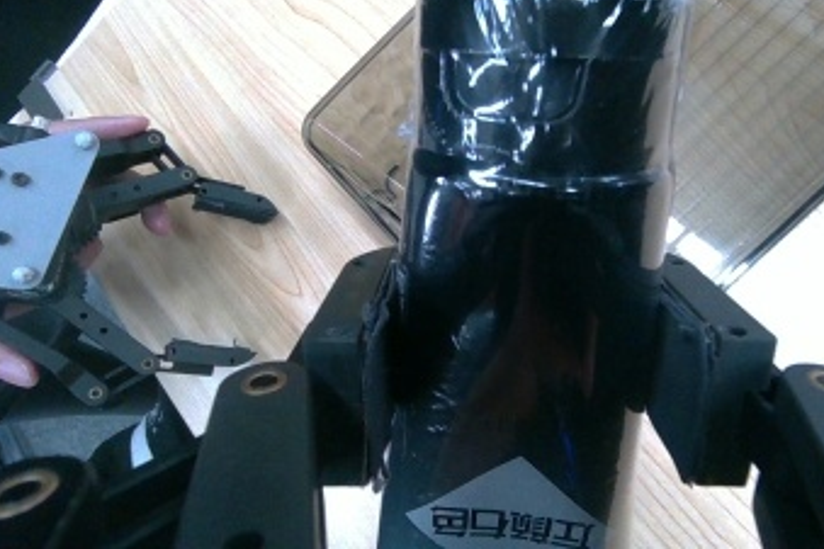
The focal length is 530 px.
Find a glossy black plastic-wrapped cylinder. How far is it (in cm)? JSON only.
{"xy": [523, 287], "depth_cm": 7.2}
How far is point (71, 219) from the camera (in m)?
0.206
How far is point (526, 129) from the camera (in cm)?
6.7
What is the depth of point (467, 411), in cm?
7.7
